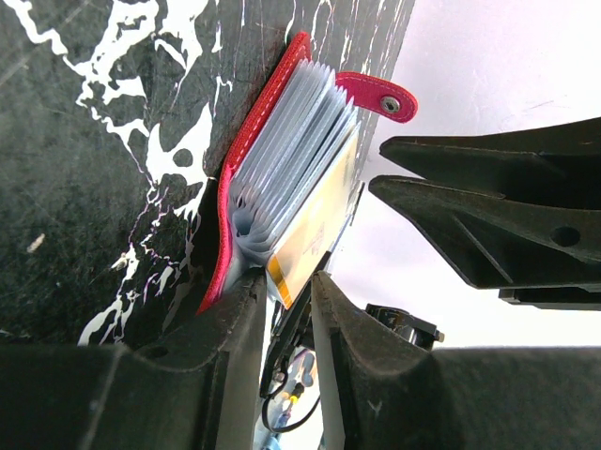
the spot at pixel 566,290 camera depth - 18 centimeters.
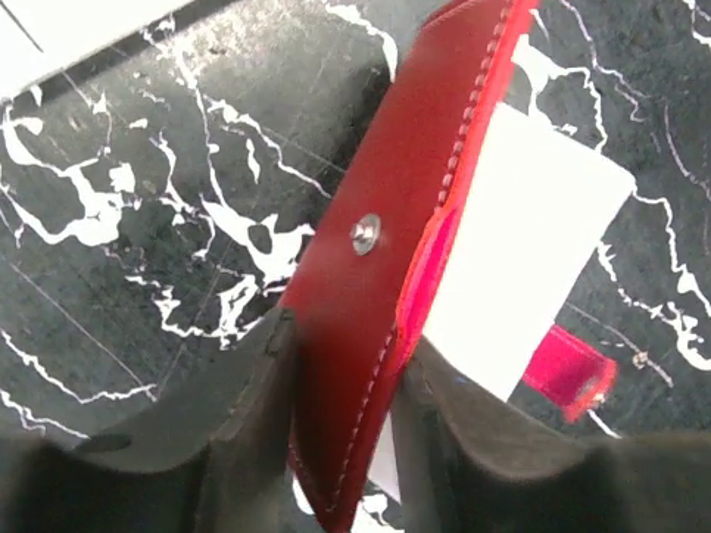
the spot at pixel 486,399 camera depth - 9 centimeters.
